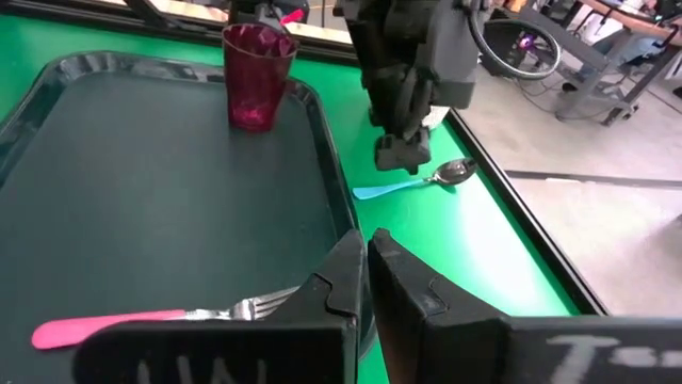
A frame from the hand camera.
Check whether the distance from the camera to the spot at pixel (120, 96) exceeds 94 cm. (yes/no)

no

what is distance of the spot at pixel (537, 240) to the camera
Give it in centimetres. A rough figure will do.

47 cm

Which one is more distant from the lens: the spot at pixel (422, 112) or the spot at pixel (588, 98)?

the spot at pixel (588, 98)

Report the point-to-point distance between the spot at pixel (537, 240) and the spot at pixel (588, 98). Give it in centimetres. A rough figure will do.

371 cm

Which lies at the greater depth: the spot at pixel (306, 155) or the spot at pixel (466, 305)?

the spot at pixel (306, 155)

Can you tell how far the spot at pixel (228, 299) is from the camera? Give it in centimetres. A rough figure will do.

31 cm

